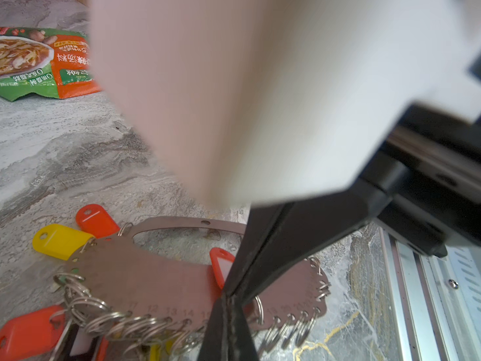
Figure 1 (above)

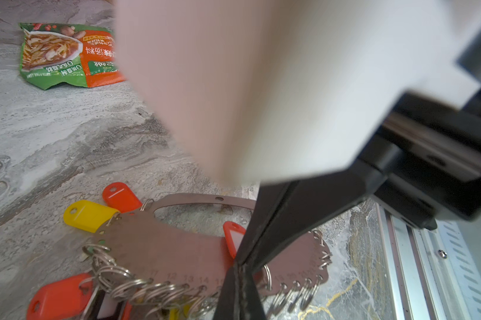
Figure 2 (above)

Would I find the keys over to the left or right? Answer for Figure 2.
left
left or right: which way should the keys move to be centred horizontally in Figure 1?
right
